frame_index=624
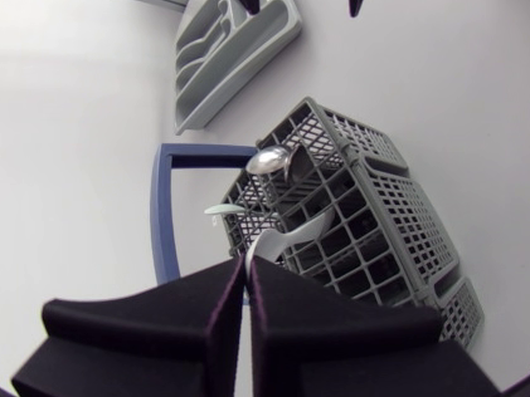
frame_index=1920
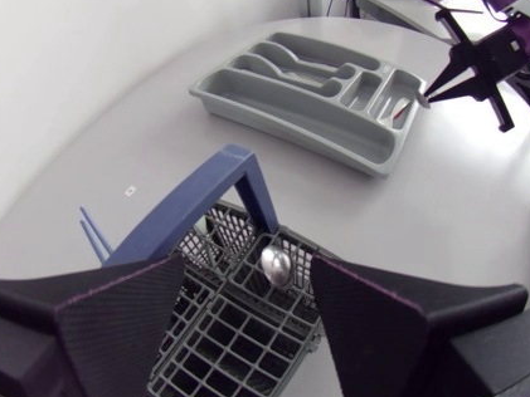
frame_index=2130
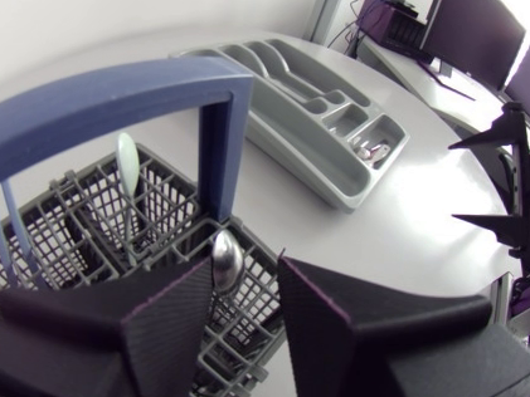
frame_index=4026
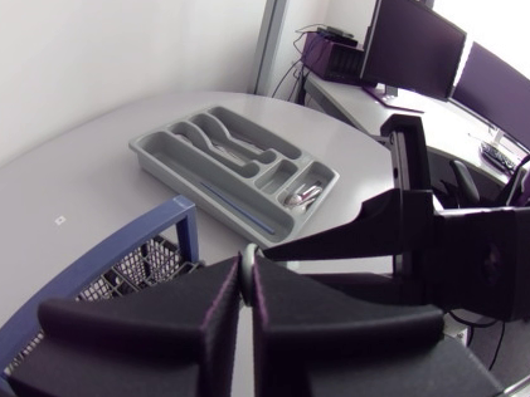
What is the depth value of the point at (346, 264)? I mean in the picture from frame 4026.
472 millimeters.

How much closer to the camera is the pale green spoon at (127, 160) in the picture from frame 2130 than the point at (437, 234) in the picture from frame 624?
67 millimeters.

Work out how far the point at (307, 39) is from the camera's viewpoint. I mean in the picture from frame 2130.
812 millimeters.

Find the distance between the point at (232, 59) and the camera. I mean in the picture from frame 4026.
1111 millimeters.

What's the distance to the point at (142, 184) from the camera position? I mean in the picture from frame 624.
765 millimeters.

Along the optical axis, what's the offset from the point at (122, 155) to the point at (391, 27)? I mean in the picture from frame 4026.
392 millimeters.

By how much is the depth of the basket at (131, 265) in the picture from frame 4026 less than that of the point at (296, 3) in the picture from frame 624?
100 millimeters.

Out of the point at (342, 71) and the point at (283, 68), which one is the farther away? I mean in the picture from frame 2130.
The point at (342, 71).

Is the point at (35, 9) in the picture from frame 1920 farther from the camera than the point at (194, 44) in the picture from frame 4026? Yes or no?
No.

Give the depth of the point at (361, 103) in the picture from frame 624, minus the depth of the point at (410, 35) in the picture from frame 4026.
-708 millimeters.

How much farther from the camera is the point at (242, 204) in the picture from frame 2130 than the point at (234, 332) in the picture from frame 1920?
148 millimeters.

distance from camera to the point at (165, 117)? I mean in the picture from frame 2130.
379 millimeters.

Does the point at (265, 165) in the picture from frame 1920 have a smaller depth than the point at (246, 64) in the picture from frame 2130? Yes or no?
Yes.

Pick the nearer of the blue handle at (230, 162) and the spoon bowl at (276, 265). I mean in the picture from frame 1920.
The blue handle.

